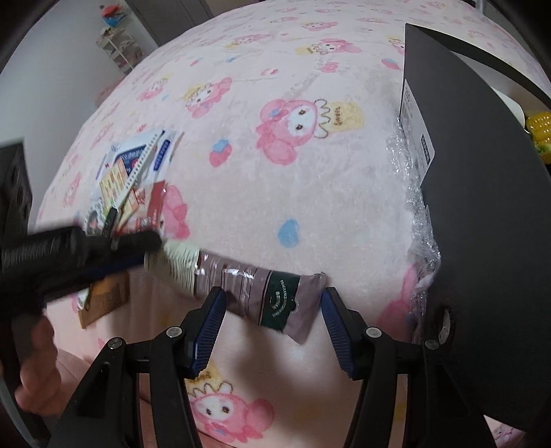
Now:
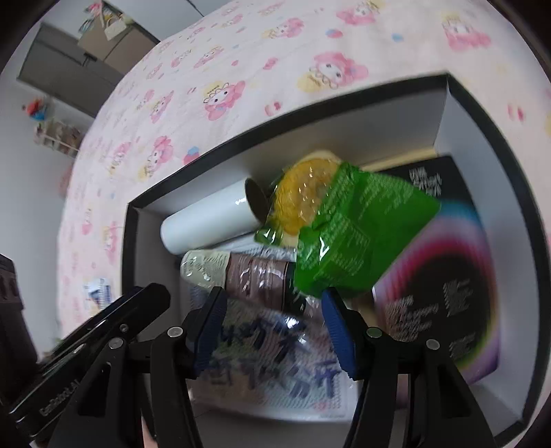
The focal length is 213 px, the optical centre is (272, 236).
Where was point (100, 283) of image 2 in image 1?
[153, 137]
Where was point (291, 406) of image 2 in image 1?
out of view
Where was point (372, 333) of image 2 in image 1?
on the gripper
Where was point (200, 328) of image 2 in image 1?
on the gripper
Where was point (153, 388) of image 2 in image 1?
on the gripper
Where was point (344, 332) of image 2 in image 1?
on the gripper
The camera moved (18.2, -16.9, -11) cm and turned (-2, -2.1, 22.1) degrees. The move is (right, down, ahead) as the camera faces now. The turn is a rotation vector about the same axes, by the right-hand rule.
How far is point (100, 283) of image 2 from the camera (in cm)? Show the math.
In image 1: (153, 137)
Lens distortion: too large to triangulate
Estimated depth ≈ 33.2 cm
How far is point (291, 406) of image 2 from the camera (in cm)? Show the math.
In image 1: out of view, so can't triangulate
Estimated depth ≈ 13.0 cm
